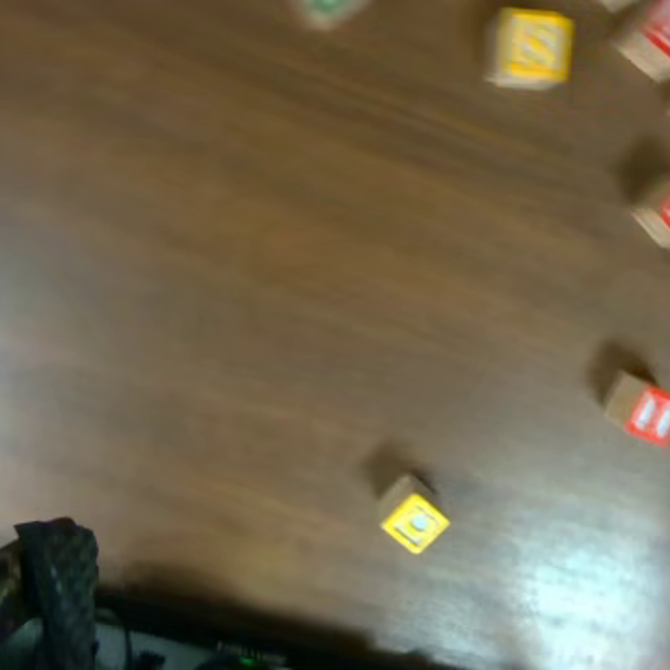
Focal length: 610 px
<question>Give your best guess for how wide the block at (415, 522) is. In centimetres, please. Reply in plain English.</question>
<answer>Around 4.3 centimetres across.</answer>
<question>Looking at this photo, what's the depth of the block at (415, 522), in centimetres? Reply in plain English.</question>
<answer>36.4 centimetres, roughly.</answer>
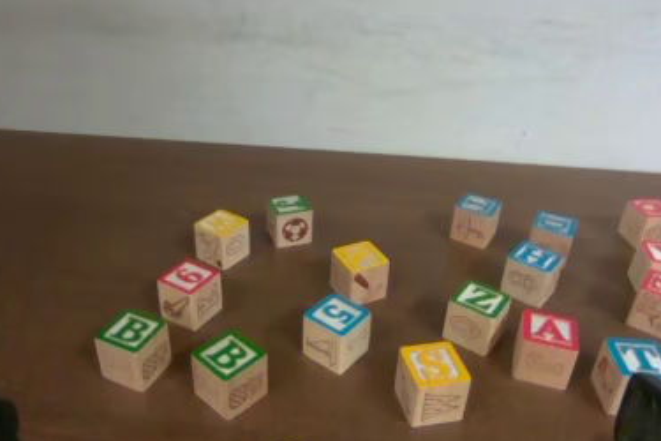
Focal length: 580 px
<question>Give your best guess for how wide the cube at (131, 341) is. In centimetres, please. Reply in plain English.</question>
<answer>Around 4.6 centimetres across.</answer>
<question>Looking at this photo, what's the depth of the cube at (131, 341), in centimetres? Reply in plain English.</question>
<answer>31.8 centimetres, roughly.</answer>
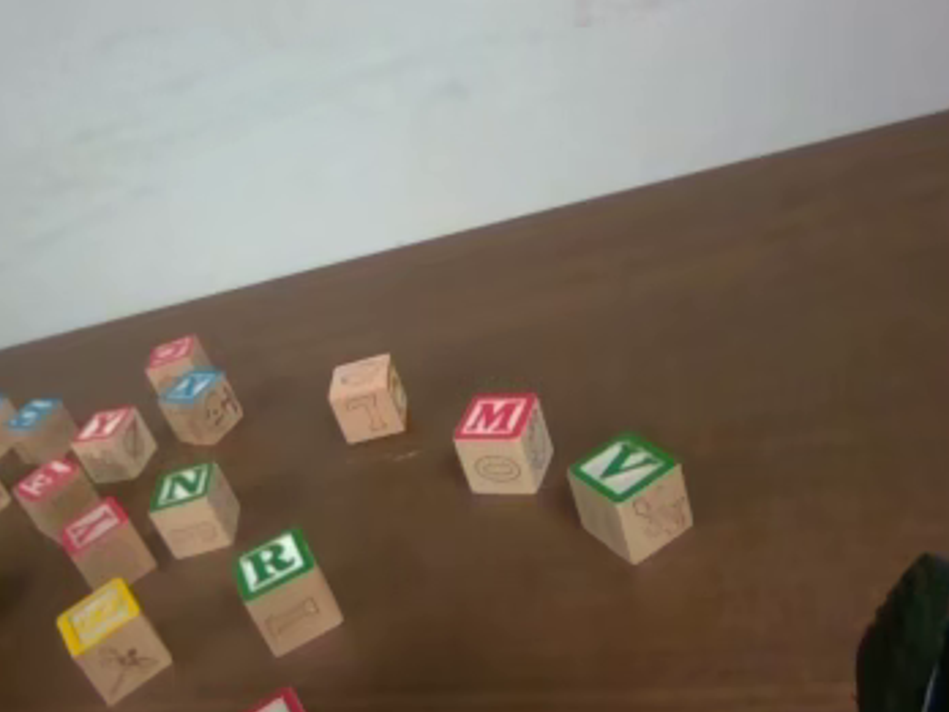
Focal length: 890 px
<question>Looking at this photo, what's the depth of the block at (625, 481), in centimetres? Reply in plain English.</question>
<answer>31.4 centimetres, roughly.</answer>
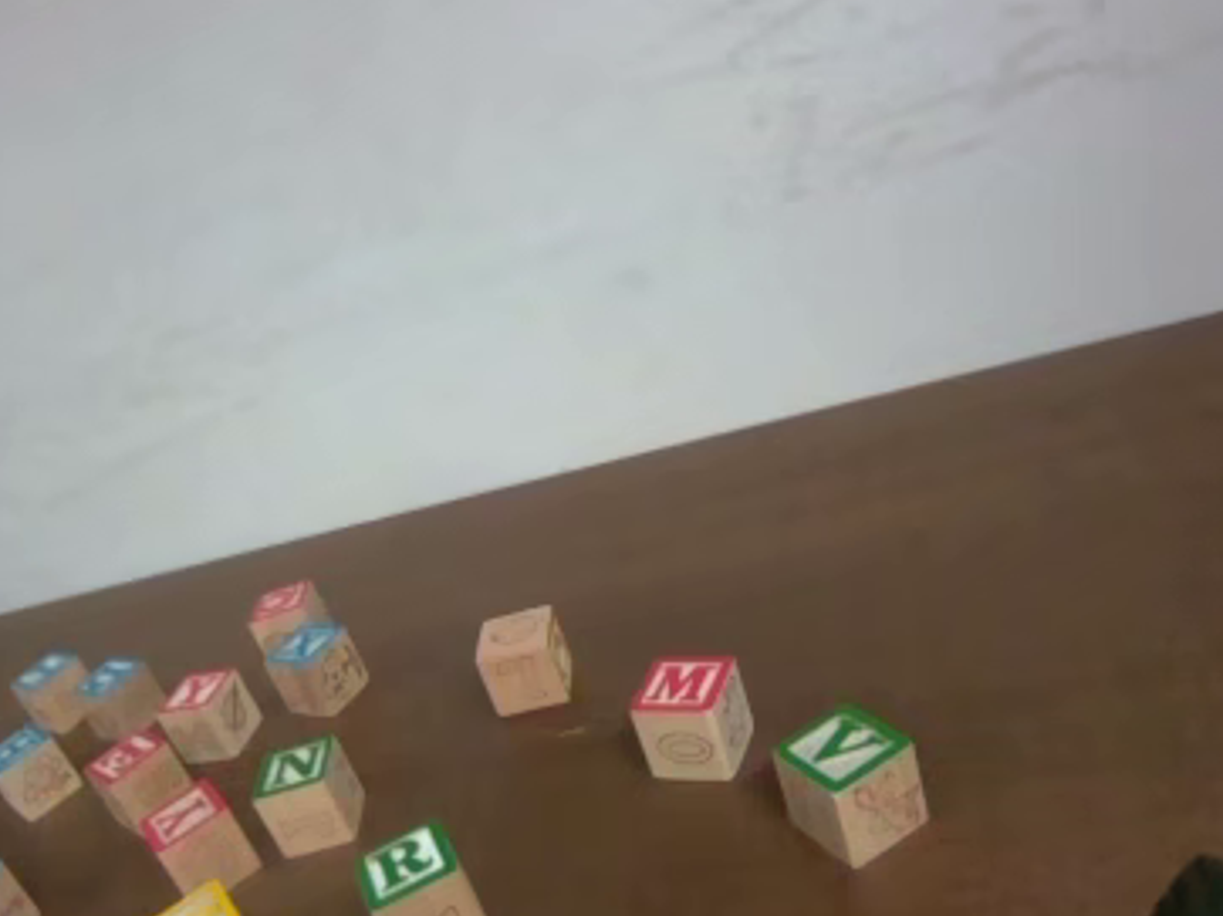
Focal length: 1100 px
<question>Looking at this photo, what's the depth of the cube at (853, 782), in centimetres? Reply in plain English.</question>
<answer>30.7 centimetres, roughly.</answer>
